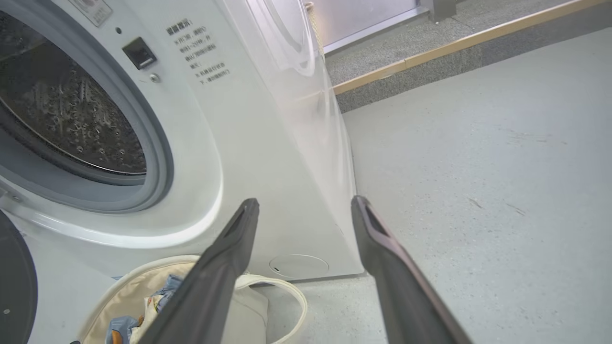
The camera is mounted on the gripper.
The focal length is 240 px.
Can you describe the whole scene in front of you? A white front-loading washing machine stands open on a pale grey floor, with its metal drum partly visible on the left. Below the opening is a light-coloured basket holding some fabric, and two dark gripper fingers reach in from the bottom of the view. A raised grey ledge with a wood-coloured edge runs along the top right.
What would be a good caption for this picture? A robot gripper faces an open white washing machine with a basket of fabric below it.
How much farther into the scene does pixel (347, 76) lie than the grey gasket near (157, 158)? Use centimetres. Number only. 58.6
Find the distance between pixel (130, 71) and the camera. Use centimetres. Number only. 21.7
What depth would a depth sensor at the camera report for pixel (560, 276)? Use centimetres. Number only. 34.6
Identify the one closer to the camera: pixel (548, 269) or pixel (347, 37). pixel (548, 269)
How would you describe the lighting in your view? Bright and fairly even
